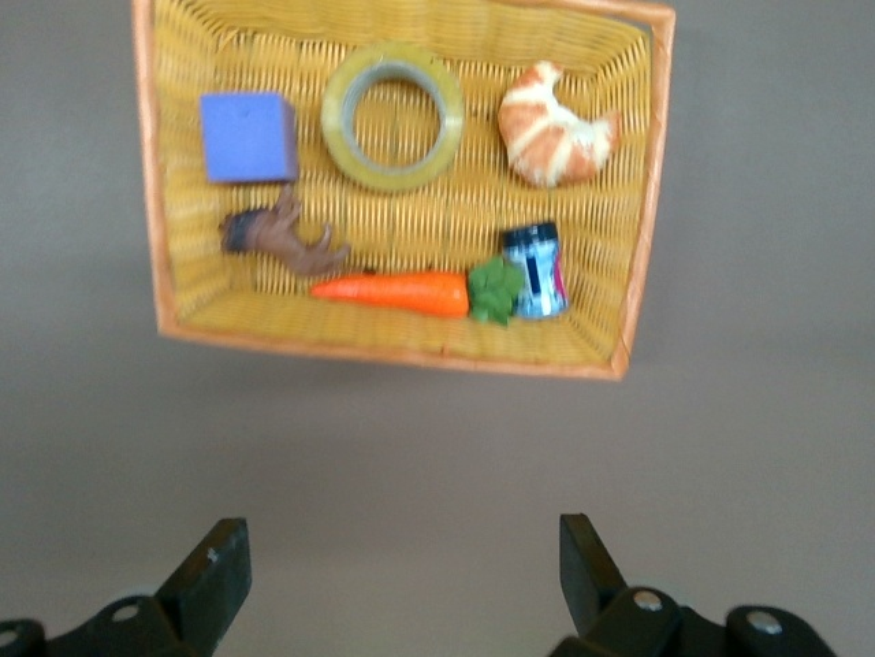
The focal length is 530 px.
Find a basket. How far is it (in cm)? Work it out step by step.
Location: (198, 47)
Endpoints: (145, 189), (658, 189)
Span in pixels = 658 - 145 = 513 px
Actual span ≈ 39.7 cm
Distance from the camera = focal length * actual span / span in pixels = 530 * 39.7 / 513 = 41.0 cm
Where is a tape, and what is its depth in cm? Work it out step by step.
Location: (390, 60)
Endpoints: (393, 41), (393, 190)
Span in pixels = 190 - 41 = 149 px
Actual span ≈ 11.0 cm
Distance from the camera = focal length * actual span / span in pixels = 530 * 11.0 / 149 = 39.1 cm
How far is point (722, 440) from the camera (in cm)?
52.6
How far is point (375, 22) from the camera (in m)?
0.41
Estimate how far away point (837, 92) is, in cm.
45.2
